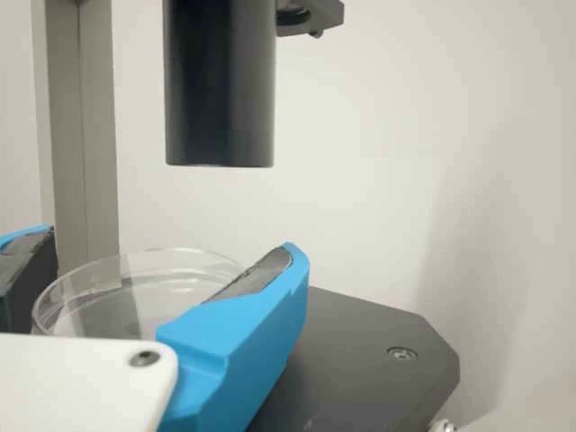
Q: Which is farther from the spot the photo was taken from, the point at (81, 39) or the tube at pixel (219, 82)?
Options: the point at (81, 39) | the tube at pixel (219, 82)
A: the point at (81, 39)
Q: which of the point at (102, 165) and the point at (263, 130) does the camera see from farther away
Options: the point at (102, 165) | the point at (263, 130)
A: the point at (102, 165)
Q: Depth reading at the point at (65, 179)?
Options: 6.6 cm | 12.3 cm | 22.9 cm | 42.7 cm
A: 22.9 cm
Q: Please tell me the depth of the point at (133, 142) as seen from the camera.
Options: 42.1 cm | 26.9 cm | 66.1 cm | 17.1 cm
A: 66.1 cm
